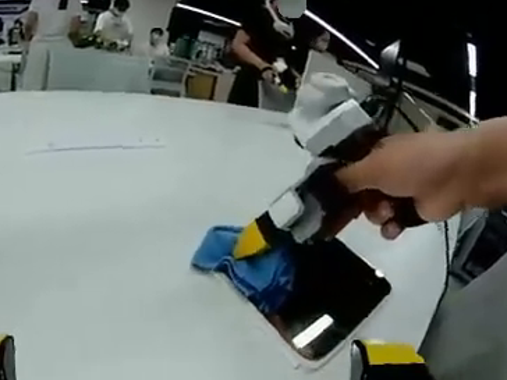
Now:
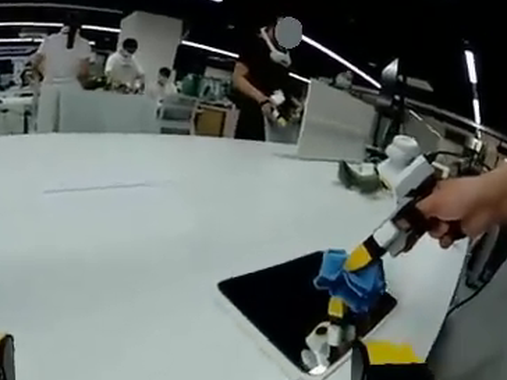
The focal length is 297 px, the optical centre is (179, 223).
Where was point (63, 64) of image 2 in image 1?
[54, 23]
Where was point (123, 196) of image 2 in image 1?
[113, 159]
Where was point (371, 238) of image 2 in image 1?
moved
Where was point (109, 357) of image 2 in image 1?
[100, 338]
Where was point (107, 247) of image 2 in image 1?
[97, 213]
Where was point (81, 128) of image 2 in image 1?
[70, 87]
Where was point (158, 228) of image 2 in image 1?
[149, 195]
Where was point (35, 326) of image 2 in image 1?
[20, 303]
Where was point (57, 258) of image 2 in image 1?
[43, 225]
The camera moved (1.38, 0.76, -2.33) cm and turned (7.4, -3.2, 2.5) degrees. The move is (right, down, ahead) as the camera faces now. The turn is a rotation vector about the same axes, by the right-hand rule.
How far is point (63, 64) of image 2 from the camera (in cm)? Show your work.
In image 1: (54, 23)
Lens distortion: too large to triangulate
Depth ≈ 213.6 cm
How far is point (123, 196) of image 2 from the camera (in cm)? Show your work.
In image 1: (113, 159)
Lens distortion: small
With the camera's turn undone = (113, 159) rotated by (-7.4, 3.2, -2.5) degrees = (129, 201)
Parallax in x = 129 - 123 = 6 px, too small to triangulate
Depth ≈ 57.9 cm
